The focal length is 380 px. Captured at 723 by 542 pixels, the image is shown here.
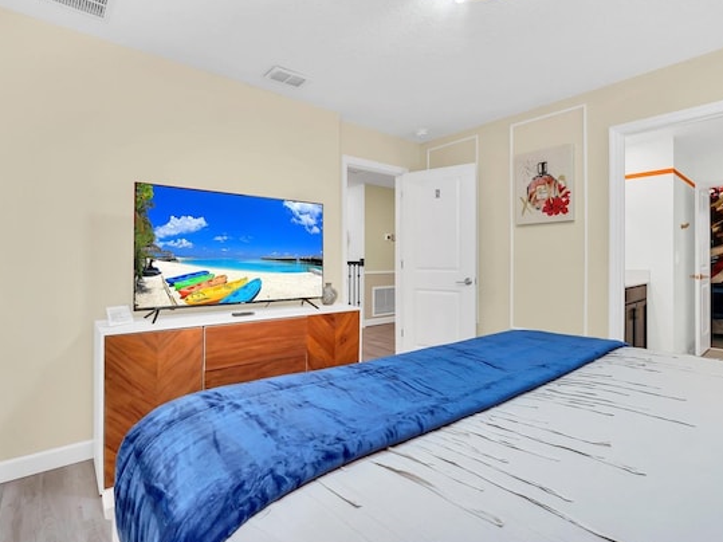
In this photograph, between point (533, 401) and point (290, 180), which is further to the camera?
point (290, 180)

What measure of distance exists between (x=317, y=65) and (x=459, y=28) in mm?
975

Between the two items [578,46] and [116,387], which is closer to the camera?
[116,387]

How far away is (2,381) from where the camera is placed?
2026mm

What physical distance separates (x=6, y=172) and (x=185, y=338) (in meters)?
1.32

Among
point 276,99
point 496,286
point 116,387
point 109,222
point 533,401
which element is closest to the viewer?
point 533,401

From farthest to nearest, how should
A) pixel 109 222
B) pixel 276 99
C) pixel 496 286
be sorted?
pixel 496 286 > pixel 276 99 > pixel 109 222

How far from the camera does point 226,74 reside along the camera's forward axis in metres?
2.77

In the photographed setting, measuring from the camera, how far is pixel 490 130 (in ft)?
12.3

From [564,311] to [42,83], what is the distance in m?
3.95

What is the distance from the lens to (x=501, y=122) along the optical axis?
12.0 feet

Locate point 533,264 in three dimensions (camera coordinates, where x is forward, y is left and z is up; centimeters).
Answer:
(345, -154, 6)

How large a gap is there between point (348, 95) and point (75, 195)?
207 cm

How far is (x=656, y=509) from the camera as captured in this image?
0.61 m

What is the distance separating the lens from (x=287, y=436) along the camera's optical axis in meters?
0.80

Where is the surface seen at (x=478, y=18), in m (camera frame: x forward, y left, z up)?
(2.14, -0.65, 1.42)

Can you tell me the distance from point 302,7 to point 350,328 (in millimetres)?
2041

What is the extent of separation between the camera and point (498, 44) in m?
2.41

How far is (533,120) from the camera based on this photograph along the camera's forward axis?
3.42 metres

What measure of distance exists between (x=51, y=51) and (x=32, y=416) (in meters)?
2.07

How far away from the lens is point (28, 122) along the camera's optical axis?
210 centimetres

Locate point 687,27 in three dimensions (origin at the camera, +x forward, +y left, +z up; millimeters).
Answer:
(2259, -1912, 1430)

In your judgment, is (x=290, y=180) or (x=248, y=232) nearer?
(x=248, y=232)
